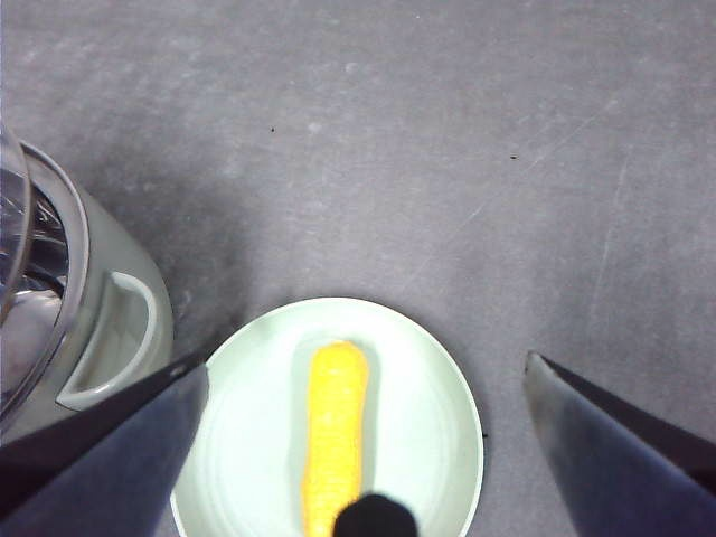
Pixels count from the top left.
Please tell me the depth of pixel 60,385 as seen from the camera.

24.8 centimetres.

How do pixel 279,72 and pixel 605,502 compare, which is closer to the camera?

Pixel 605,502.

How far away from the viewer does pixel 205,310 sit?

39.8 centimetres.

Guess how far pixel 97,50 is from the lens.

54.6 centimetres.

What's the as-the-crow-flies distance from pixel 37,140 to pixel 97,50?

12.8 centimetres.

